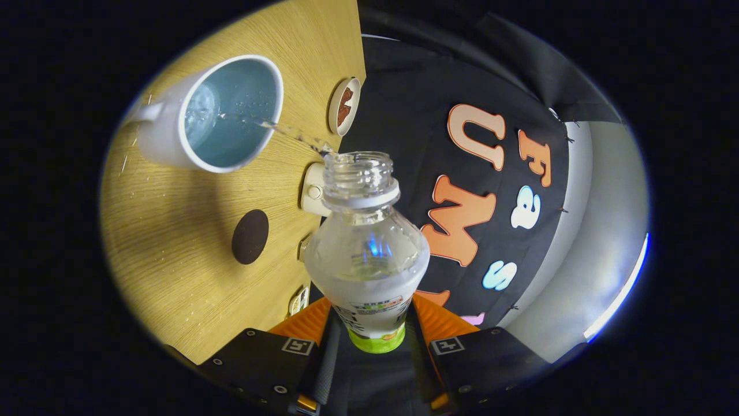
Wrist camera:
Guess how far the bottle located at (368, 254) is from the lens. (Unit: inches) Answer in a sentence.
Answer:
The bottle located at (368, 254) is at a depth of 3.1 in.
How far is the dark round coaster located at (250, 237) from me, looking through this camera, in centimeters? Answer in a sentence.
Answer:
From the lens, the dark round coaster located at (250, 237) is about 28.8 cm away.
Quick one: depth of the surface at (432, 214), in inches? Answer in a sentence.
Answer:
The surface at (432, 214) sits 27.3 in from the camera.
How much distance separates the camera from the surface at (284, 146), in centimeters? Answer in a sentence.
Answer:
Measured from the camera, the surface at (284, 146) is 31.4 cm away.
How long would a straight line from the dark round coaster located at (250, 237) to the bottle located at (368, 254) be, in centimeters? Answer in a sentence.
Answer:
The dark round coaster located at (250, 237) and the bottle located at (368, 254) are 30.7 cm apart.
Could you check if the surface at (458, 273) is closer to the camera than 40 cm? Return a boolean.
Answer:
False
